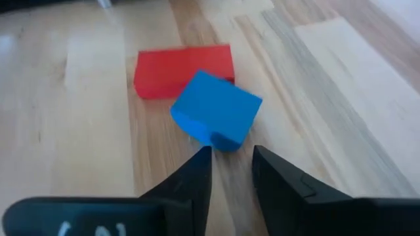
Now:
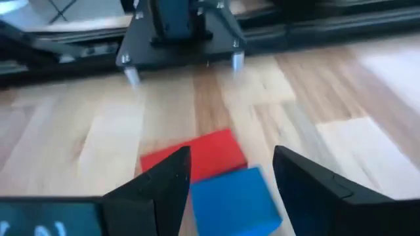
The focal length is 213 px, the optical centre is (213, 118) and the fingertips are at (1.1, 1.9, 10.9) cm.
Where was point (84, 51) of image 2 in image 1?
out of view
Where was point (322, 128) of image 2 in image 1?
[299, 30]
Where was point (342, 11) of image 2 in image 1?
out of view
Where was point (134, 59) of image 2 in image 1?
out of view
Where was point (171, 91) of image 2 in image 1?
[147, 9]
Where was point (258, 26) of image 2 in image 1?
out of view
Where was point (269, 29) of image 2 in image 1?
out of view
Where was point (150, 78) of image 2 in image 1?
[123, 0]
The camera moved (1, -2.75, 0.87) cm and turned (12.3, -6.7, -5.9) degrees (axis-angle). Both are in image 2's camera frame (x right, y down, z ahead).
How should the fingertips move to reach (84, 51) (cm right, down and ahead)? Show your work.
Same point in image 1: out of view, so can't triangulate
Depth by eye ≈ 21.2 cm
Right of the camera ≈ -13.0 cm
Down from the camera ≈ -6.8 cm
Offset = (right, down, depth) − fingertips = (-13.0, -6.8, 21.2) − (1.1, 1.9, 10.9) = (-14.1, -8.7, 10.3) cm
Between the fingers? no
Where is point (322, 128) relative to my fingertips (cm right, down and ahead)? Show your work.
Same point in image 1: (299, 30)
Lens distortion: small
Corrected for the turn = (299, 30) rotated by (-12.3, 6.7, 5.9) degrees = (330, 87)
Disparity in y = 87 − 128 = -41 px
Pixels from centre = 87 − 118 = -31 px
Depth = (focal length × move down − pixels from centre × move ahead) / disparity = (213 × (-2.75) − (-31) × 0.87) / (-41) = (-585.75 − (-26.97)) / (-41) = -558.78 / (-41) = 13.6 cm
Right of the camera = (x − centre x) × depth / focal length = (322 − 213) × 13.6 / 213 = 7.0 cm
Down from the camera = (y − centre y) × depth / focal length = (128 − 118) × 13.6 / 213 = 0.6 cm
Offset = (right, down, depth) − fingertips = (7.0, 0.6, 13.6) − (1.1, 1.9, 10.9) = (5.9, -1.3, 2.7) cm
Between the fingers? no
